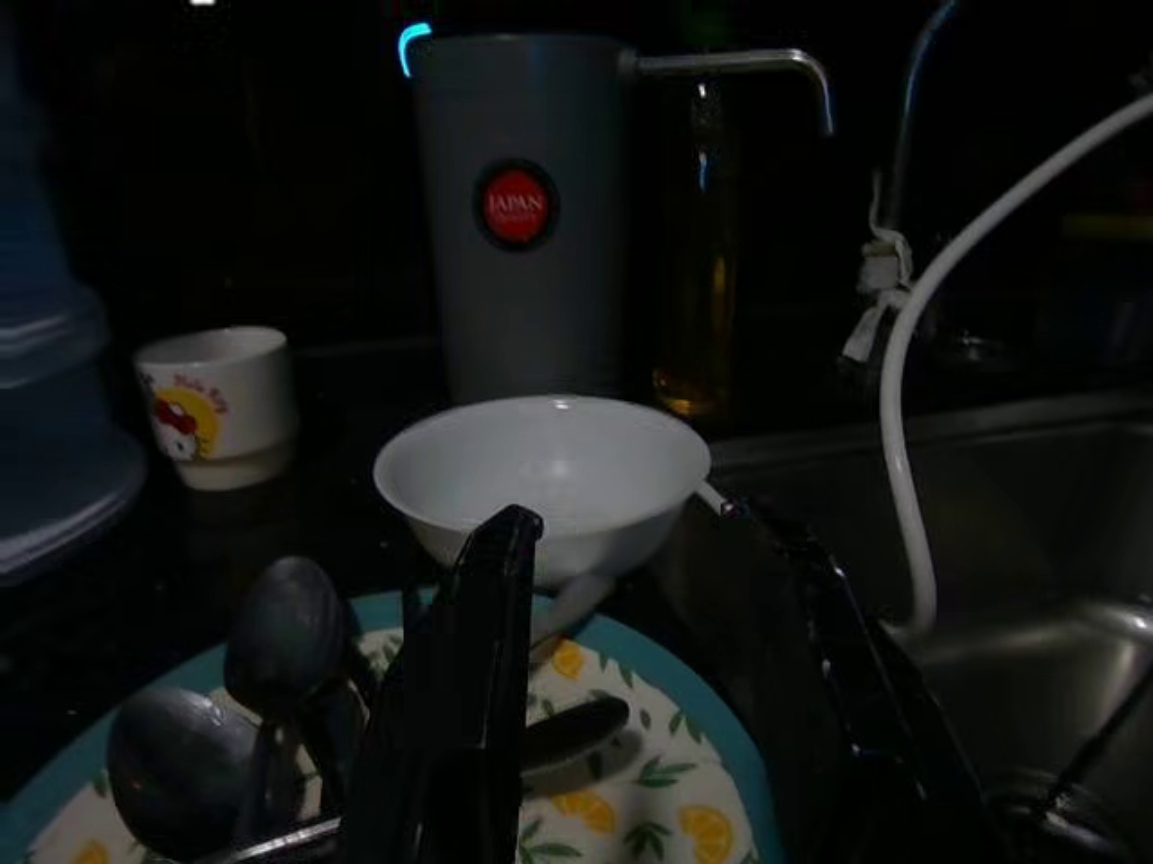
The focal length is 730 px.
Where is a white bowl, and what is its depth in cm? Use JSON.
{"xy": [609, 468], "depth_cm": 40.0}
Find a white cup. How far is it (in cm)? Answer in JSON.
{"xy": [218, 386], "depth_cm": 40.3}
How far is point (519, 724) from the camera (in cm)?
7.3
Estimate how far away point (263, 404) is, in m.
0.42
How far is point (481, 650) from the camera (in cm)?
7.6
